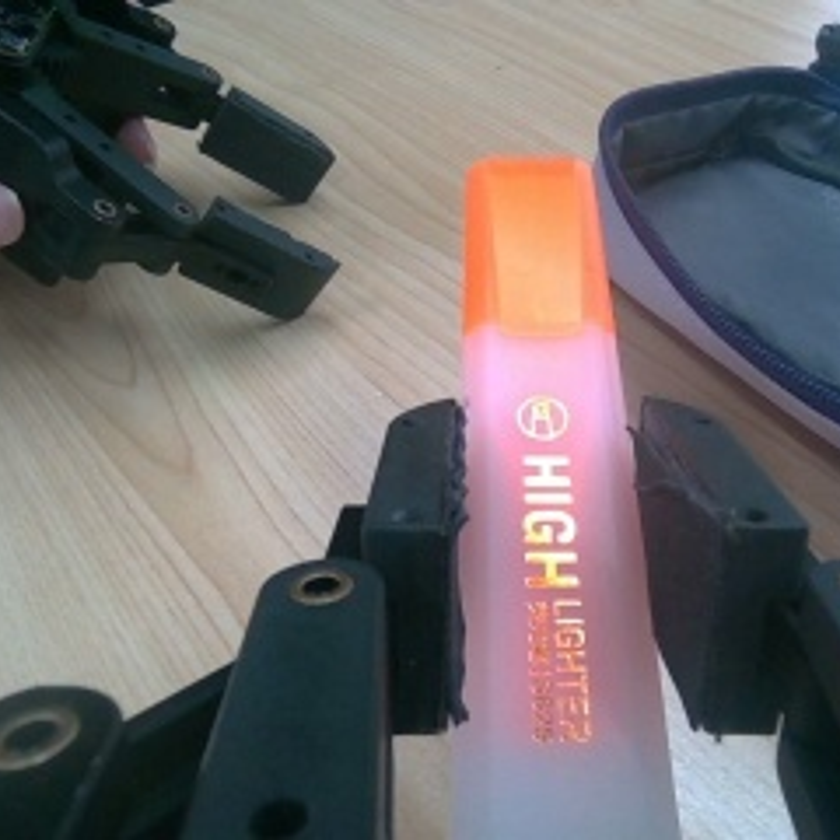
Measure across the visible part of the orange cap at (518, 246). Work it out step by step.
Actual size ≈ 2.1 cm
Edge pixels: (467, 246), (600, 246)
Size in the image = 600 - 467 = 133 px
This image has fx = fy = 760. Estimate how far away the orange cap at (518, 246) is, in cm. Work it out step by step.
Depth = focal length * actual size / size in the image = 760 * 2.1 / 133 = 12.0 cm
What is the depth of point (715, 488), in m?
0.078
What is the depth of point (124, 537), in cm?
18.4
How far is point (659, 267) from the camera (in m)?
0.189
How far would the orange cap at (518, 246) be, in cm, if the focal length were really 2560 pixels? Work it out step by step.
Depth = focal length * actual size / size in the image = 2560 * 2.1 / 133 = 40.4 cm
